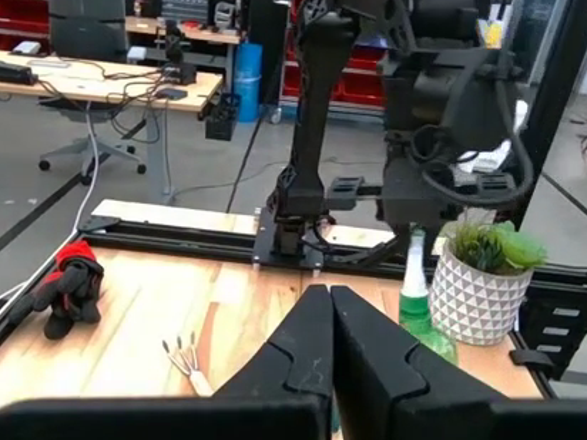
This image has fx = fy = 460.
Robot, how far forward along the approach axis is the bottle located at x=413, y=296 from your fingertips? Approximately 32.1 centimetres.
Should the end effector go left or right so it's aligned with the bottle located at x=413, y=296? Right.
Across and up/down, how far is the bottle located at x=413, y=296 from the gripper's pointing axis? Right by 11.6 centimetres; down by 16.8 centimetres.
